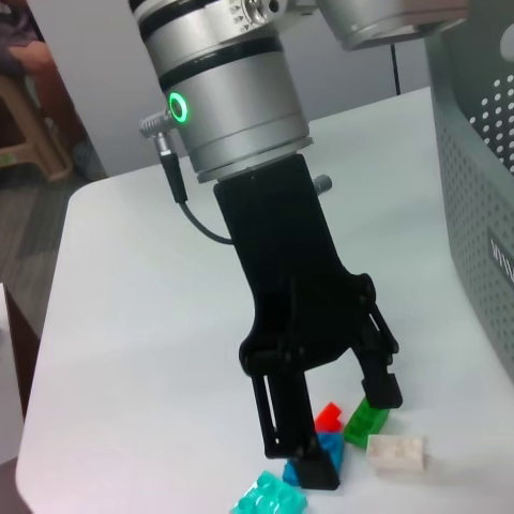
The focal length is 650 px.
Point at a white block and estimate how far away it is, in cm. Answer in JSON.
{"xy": [395, 453], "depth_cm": 36.6}
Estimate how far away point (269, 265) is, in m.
0.302
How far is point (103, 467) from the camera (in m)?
0.415
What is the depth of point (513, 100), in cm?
46.7
